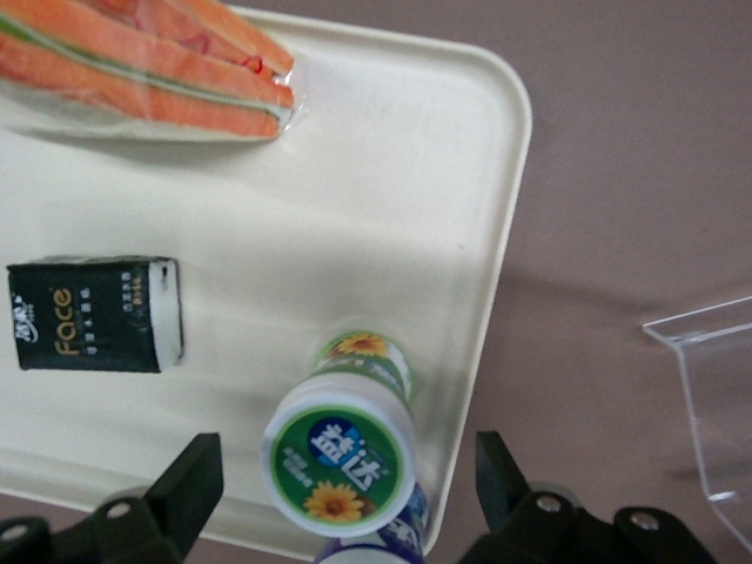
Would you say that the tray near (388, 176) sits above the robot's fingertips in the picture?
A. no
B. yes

B.

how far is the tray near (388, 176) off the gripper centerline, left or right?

0.013 meters to the right

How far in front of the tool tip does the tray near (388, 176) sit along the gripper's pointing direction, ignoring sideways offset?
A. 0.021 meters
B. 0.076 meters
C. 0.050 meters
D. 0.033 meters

B.

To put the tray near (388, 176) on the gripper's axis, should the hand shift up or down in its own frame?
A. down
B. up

B.

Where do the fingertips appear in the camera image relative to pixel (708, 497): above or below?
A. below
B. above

B.

